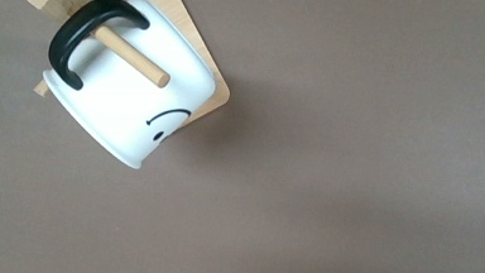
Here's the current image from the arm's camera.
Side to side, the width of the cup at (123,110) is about 96mm.
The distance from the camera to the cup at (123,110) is 316mm.
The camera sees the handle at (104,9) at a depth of 285mm.
